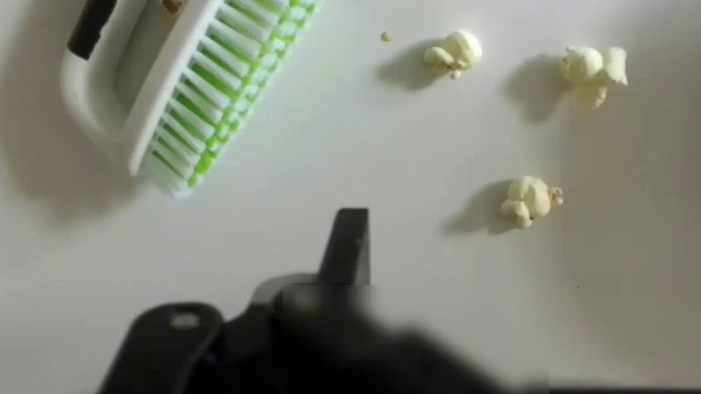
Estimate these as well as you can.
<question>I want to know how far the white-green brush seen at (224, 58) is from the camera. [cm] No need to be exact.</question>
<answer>about 22 centimeters</answer>
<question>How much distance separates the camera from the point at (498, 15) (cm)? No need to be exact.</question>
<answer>about 25 centimeters</answer>
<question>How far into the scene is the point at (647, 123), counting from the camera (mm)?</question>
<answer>about 258 millimeters</answer>
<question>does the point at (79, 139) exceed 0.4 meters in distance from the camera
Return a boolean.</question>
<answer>false</answer>
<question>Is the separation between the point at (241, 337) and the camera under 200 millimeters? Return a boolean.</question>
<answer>true</answer>
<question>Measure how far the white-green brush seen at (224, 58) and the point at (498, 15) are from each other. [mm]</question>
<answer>about 104 millimeters</answer>
